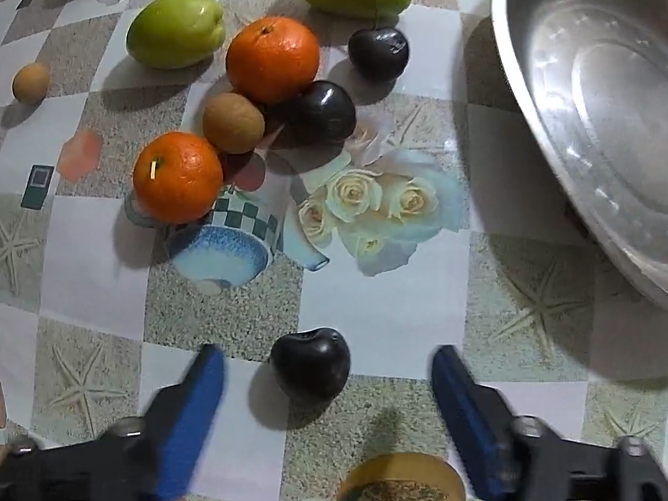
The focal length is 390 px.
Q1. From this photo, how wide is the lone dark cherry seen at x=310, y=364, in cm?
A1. 2.6 centimetres

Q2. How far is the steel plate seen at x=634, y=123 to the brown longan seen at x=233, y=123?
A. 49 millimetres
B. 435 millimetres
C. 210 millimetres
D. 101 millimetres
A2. C. 210 millimetres

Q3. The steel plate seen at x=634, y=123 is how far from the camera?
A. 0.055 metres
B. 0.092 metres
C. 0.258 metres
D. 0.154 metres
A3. D. 0.154 metres

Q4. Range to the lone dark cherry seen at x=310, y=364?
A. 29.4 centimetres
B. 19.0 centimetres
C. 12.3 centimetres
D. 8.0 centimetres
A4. C. 12.3 centimetres

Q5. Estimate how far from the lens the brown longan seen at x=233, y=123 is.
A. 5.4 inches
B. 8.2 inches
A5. A. 5.4 inches

